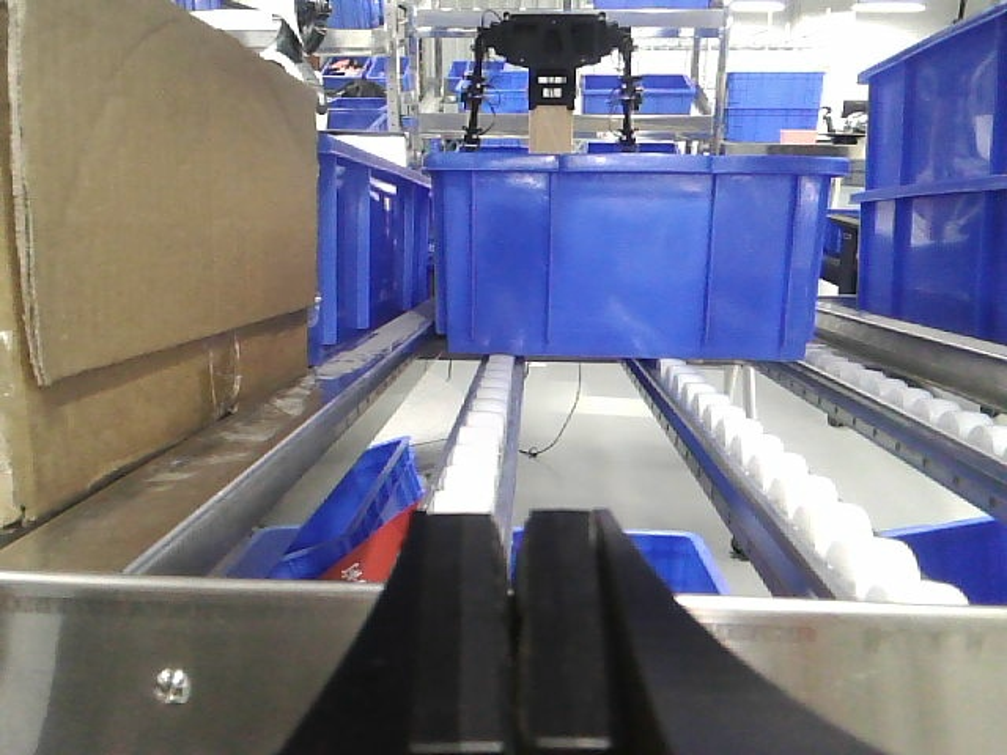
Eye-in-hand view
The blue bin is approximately 176 millimetres in width.
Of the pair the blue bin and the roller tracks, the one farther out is the blue bin.
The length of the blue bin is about 328 millimetres.
